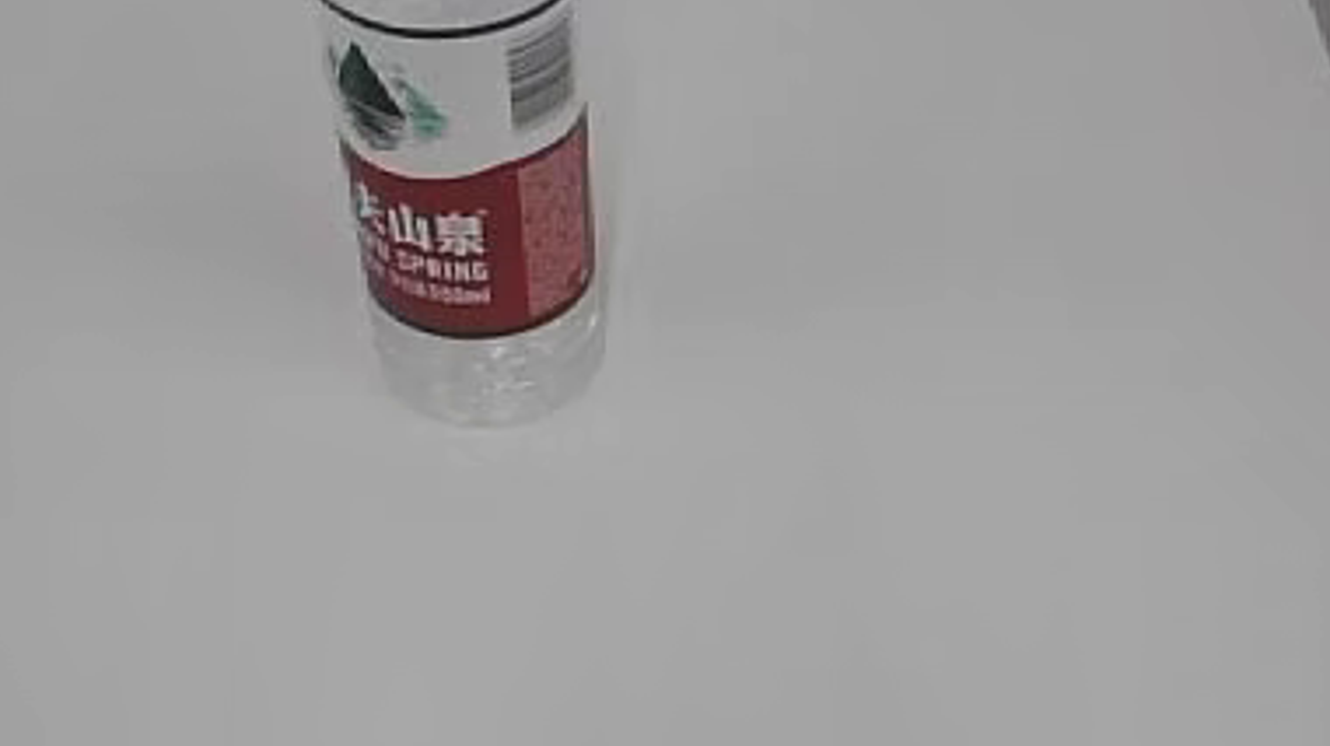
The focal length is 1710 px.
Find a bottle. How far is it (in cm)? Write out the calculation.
Location: (453, 148)
Edges: (336, 142), (591, 122)
Size in the image = sqrt((591 - 336)^2 + (142 - 122)^2) = 256 px
Physical size: about 6.2 cm
Depth = focal length * physical size / size in the image = 1710 * 6.2 / 256 = 41.4 cm
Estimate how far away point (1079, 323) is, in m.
0.514
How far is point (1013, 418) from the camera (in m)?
0.487
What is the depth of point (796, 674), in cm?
42.9
